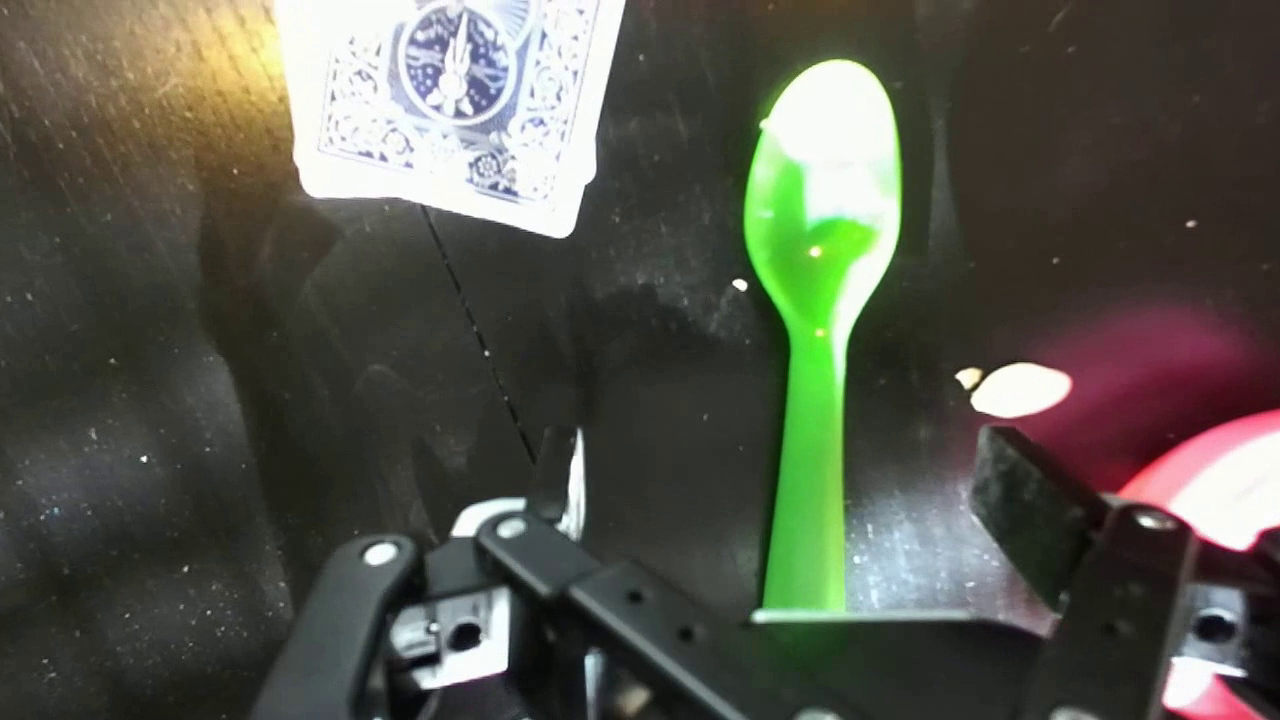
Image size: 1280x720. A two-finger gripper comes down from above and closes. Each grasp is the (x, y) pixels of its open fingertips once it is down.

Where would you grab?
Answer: [[734, 359], [893, 360]]

